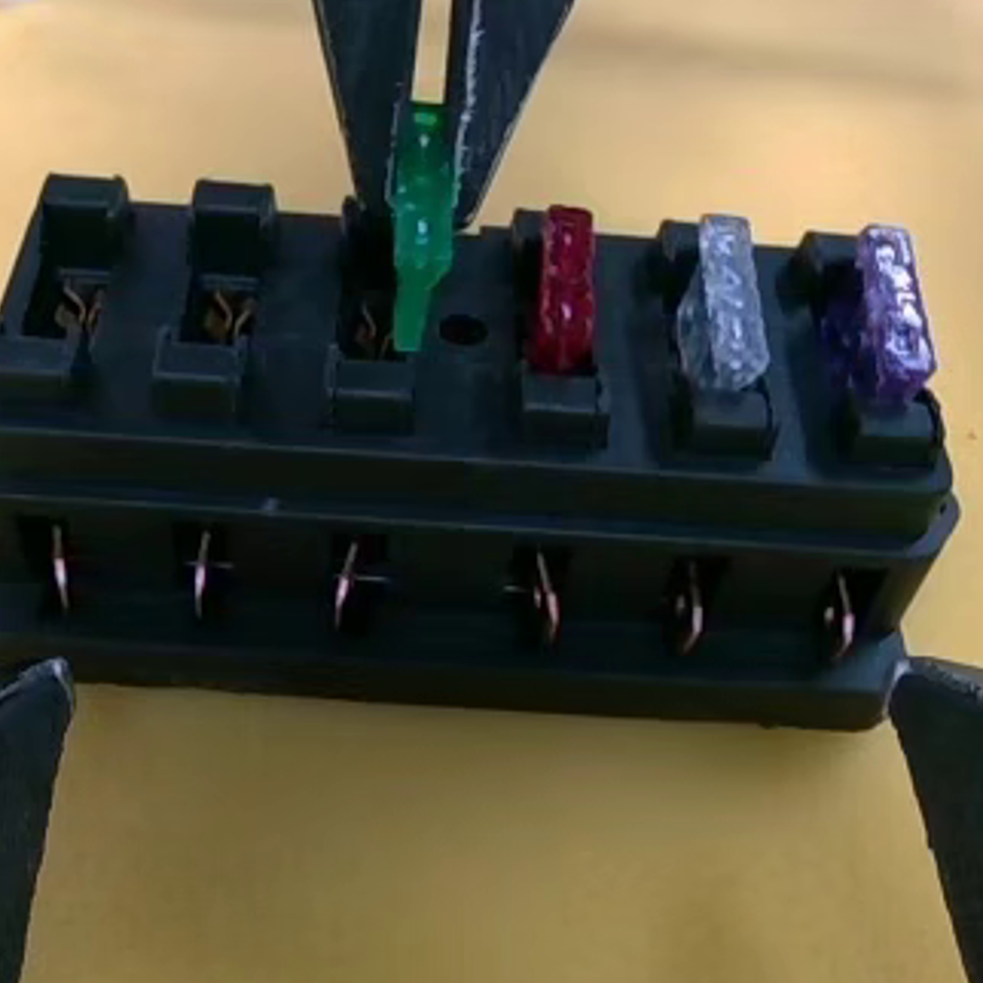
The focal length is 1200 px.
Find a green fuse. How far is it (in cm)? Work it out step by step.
Pixel: (422, 184)
Endpoints: (422, 102), (422, 337)
Size in pixels = 337 − 102 = 235 px
Physical size ≈ 2.0 cm
Depth = focal length × physical size ÷ size in pixels = 1200 × 2.0 ÷ 235 = 10.2 cm
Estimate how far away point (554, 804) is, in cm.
11.8
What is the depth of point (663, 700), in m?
0.120
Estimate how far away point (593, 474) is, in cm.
10.7
